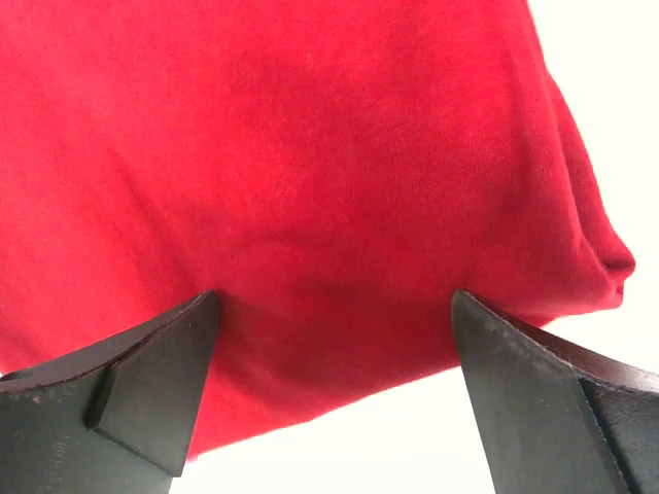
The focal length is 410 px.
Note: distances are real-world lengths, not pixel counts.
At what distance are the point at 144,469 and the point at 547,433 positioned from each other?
0.089m

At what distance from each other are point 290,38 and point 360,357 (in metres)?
0.111

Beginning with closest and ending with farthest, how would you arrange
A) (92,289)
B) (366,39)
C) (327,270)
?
(366,39) < (327,270) < (92,289)

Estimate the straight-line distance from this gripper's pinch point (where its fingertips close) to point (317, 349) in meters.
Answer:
0.020

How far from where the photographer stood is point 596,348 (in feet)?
0.489

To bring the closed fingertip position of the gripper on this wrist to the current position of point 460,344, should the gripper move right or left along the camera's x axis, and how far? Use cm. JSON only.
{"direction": "right", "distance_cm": 4.4}

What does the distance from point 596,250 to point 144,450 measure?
14.1 cm

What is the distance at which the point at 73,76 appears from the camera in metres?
0.138

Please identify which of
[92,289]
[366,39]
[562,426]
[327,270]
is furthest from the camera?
[92,289]

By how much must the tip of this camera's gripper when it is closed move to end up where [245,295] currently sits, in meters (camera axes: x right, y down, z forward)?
(-0.033, -0.002, 0.000)

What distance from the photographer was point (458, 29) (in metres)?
0.116

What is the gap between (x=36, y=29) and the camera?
13.5 centimetres

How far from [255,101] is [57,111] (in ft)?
0.248

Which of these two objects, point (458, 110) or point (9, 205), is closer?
point (458, 110)

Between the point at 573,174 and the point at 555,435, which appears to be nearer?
the point at 555,435

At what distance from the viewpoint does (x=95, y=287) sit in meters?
0.163

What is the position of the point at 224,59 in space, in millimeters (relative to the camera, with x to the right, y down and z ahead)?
(-36, -61, 127)

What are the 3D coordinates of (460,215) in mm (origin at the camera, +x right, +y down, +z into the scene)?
(39, -12, 130)

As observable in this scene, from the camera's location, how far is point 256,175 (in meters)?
0.135

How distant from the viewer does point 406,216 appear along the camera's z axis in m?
0.133

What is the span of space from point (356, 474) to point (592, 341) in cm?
12.3

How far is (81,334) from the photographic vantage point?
0.172 meters

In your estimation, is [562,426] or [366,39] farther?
[366,39]

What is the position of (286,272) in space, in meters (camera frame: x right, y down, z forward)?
(-0.018, 0.007, 0.144)

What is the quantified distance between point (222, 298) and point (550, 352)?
0.110 m

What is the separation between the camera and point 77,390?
0.228ft

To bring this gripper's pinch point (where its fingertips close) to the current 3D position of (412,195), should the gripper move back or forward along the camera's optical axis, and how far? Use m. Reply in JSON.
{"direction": "back", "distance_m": 0.019}
